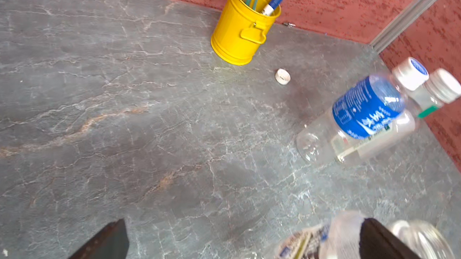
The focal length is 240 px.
Checking: how far is the blue-labelled bottle located at [373, 102] from my camera right now, in millimeters?
Answer: Roughly 303 mm.
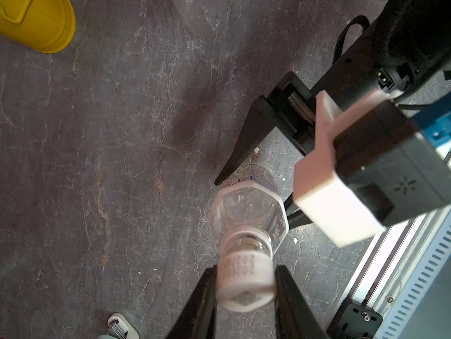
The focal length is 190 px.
Checking: how far is the white cap from my camera right now, in millimeters?
Answer: Roughly 77 mm.
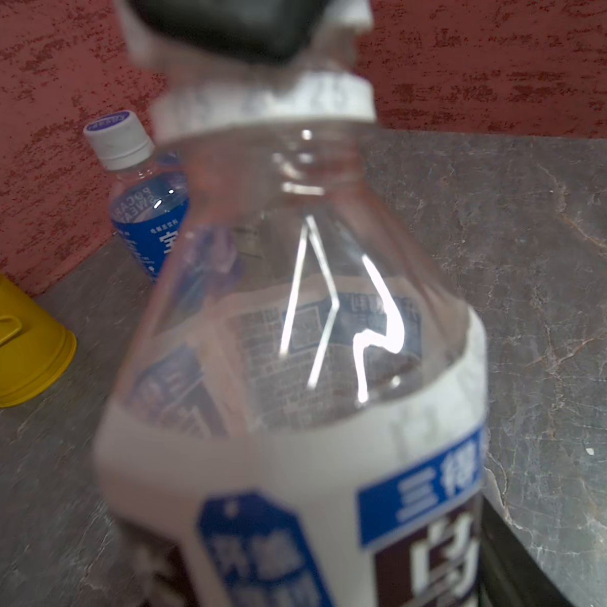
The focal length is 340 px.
Checking: how far is the white cap located at [117, 135] from my camera right now, in millimeters?
Answer: Roughly 195 mm.
